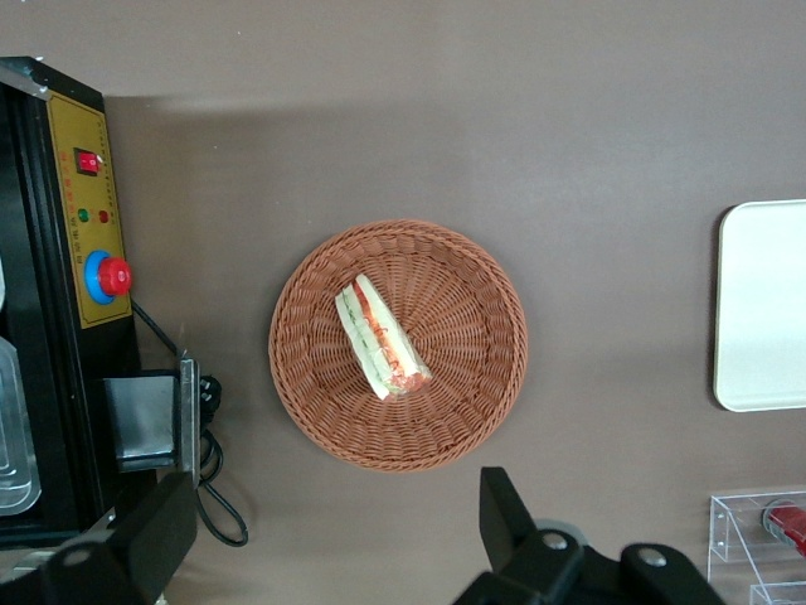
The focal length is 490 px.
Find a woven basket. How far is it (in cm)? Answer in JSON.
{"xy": [446, 290], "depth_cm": 58.3}
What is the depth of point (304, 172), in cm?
57.4
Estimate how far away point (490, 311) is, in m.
0.577
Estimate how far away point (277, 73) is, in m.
0.557
